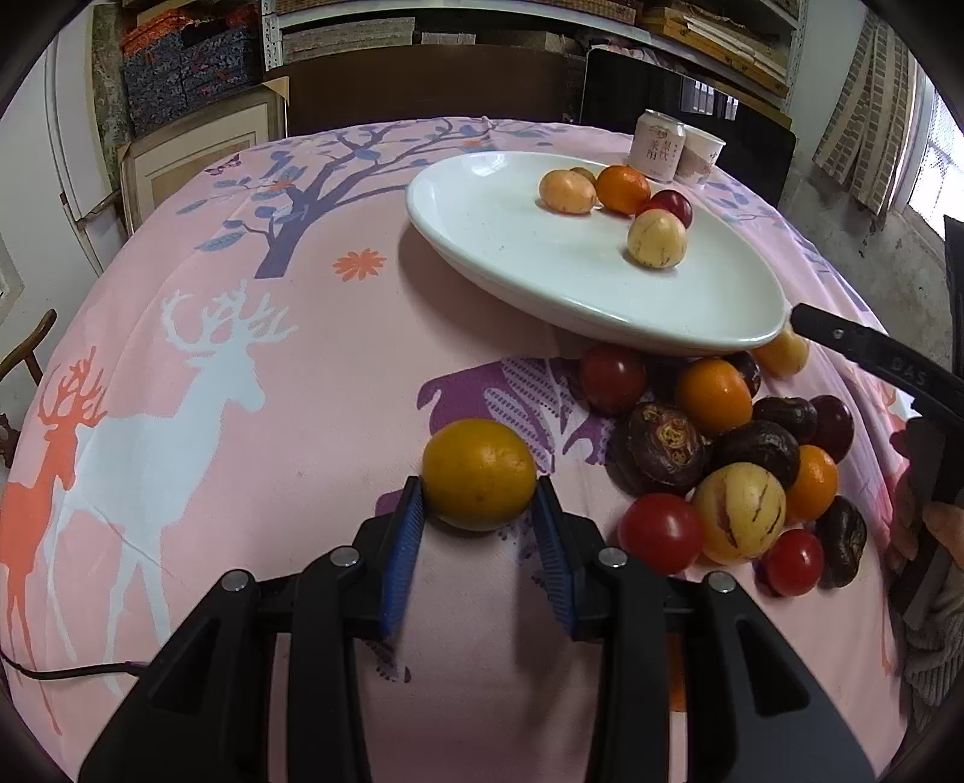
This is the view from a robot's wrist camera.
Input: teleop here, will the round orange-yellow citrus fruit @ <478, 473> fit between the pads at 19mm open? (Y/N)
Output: N
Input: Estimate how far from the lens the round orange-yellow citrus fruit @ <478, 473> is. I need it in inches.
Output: That's 4.1in.
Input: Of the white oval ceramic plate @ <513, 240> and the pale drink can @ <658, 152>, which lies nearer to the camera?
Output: The white oval ceramic plate is closest.
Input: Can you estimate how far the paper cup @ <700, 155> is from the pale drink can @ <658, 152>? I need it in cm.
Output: Somewhere around 7.2cm.
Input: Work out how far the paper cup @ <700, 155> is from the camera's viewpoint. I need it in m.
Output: The paper cup @ <700, 155> sits about 0.342m away.
